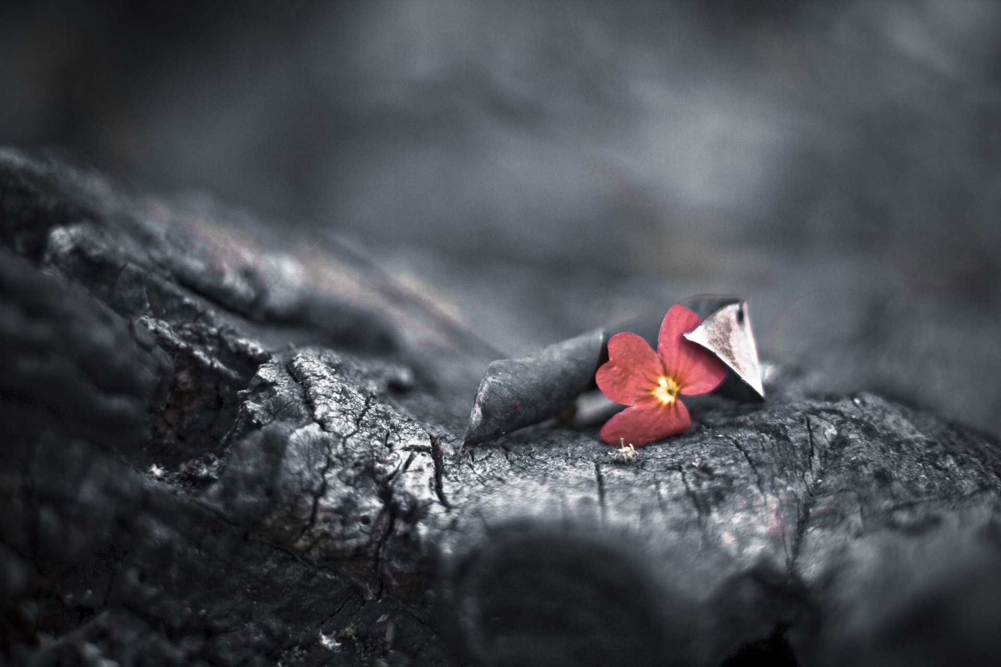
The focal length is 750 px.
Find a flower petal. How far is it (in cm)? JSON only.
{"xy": [647, 423], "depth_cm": 10.0}
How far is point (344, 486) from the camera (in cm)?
9.2
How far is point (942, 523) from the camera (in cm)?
8.6
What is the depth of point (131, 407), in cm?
9.0
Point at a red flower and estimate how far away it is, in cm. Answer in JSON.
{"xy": [657, 380], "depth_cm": 10.0}
